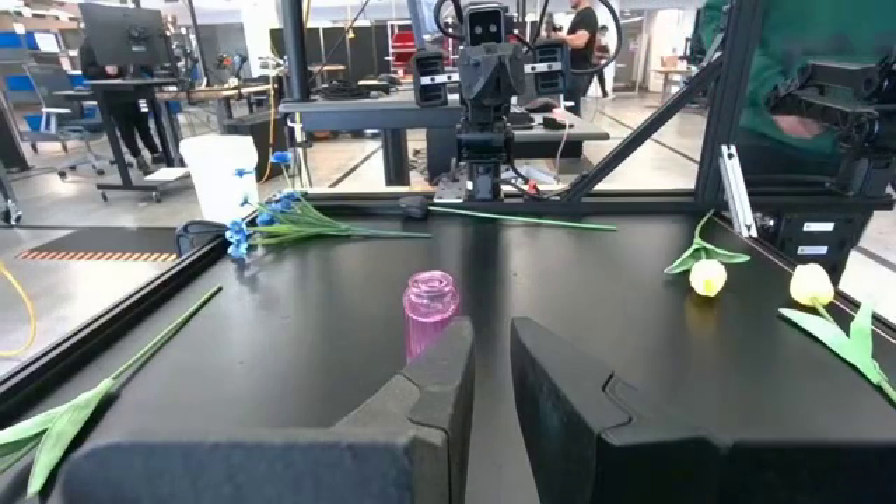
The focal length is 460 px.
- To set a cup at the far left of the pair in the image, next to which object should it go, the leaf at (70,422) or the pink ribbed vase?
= the leaf
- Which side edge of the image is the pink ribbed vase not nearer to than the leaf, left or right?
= left
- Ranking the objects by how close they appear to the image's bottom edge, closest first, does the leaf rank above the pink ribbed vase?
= yes
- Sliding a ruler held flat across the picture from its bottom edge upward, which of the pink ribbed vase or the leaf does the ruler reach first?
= the leaf
